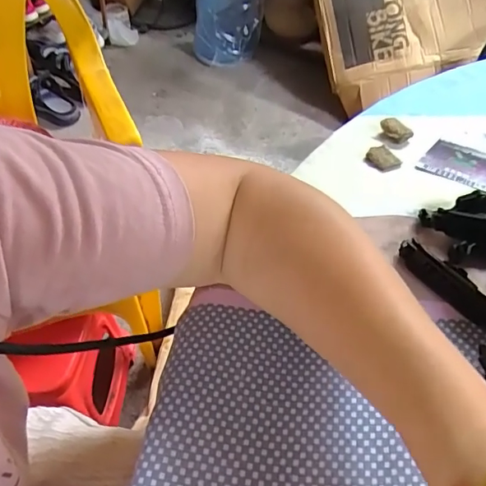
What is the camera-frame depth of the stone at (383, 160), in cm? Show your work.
Edges: (370, 148), (393, 170)
Physical span across the line of sight ~ 2.7 cm
Span in pixels = sqrt((393 - 370)**2 + (170 - 148)**2) = 32 px
Focal length ~ 480 px
Depth = focal length * physical span / span in pixels = 480 * 2.7 / 32 = 40.5 cm
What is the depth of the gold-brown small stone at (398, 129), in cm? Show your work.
Edges: (380, 121), (407, 141)
Physical span across the line of sight ~ 2.9 cm
Span in pixels = sqrt((407 - 380)**2 + (141 - 121)**2) = 34 px
Depth = focal length * physical span / span in pixels = 480 * 2.9 / 34 = 40.9 cm
